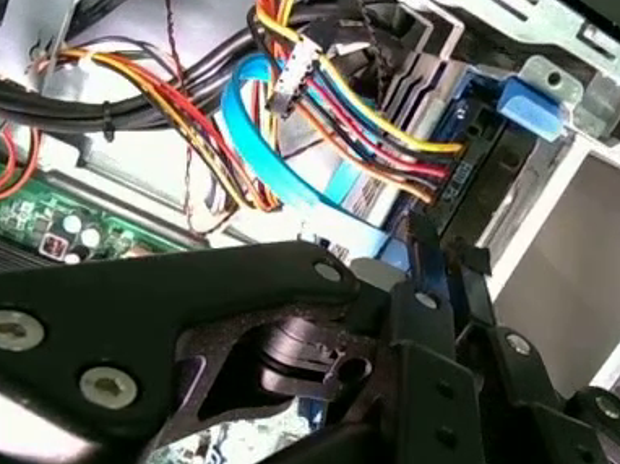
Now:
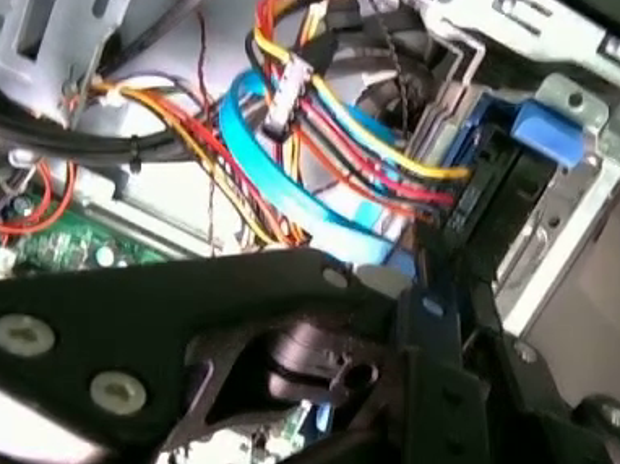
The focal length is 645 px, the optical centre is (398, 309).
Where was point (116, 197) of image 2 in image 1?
[80, 163]
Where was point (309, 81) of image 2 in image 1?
[316, 60]
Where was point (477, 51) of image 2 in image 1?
[455, 26]
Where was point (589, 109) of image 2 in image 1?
[566, 87]
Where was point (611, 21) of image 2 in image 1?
[589, 9]
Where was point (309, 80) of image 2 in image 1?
[316, 58]
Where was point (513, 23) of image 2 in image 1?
[502, 9]
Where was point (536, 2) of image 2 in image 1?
out of view
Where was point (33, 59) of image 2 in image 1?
out of view
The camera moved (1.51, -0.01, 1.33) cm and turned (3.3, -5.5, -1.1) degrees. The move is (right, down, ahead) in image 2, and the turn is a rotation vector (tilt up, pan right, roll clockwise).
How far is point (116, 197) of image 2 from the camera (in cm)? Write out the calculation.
Same point in image 1: (80, 163)
Lens distortion: small
With the camera's turn undone = (80, 163) rotated by (-3.3, 5.5, 1.1) degrees = (159, 202)
Disparity in x = 159 − 116 = 43 px
Pixels from centre = 159 − 398 = -239 px
Depth = (focal length × move right − pixels from centre × move ahead) ÷ disparity = (645 × 1.51 − (-239) × 1.33) ÷ 43 = (973.95 − (-317.87)) ÷ 43 = 1291.82 ÷ 43 = 30.0 cm
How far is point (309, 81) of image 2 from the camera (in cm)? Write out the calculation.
Same point in image 1: (316, 60)
Lens distortion: small
With the camera's turn undone = (316, 60) rotated by (-3.3, 5.5, 1.1) degrees = (384, 103)
Disparity in x = 384 − 309 = 75 px
Pixels from centre = 384 − 398 = -14 px
Depth = (focal length × move right − pixels from centre × move ahead) ÷ disparity = (645 × 1.51 − (-14) × 1.33) ÷ 75 = (973.95 − (-18.62)) ÷ 75 = 992.57 ÷ 75 = 13.2 cm
